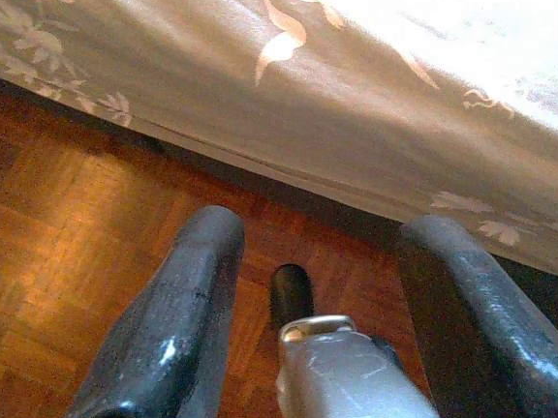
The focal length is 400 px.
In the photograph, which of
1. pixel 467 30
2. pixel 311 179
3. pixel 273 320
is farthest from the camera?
pixel 273 320

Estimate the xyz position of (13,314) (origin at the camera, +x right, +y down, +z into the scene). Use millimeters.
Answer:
(-449, 180, 671)

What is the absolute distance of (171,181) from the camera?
2.269ft

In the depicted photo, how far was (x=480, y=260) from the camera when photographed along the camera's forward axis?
0.07m

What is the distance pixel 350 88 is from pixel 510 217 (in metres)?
0.20

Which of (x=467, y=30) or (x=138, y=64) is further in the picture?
(x=138, y=64)

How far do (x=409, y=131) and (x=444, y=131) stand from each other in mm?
24

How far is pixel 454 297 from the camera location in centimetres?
7.0

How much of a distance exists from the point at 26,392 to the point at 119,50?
0.63 metres

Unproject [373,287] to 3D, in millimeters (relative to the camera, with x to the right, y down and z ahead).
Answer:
(164, 137, 670)

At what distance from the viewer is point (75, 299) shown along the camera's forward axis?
67.7cm

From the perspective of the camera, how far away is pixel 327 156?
343mm

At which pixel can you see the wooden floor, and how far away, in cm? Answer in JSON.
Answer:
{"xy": [68, 230], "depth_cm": 68.9}

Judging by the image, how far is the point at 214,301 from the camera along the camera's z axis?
0.220 feet

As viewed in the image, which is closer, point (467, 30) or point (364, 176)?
point (467, 30)

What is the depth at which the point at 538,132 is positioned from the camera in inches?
10.33

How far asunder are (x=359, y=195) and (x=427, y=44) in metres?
0.16

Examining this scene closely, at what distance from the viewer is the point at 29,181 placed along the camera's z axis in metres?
0.70
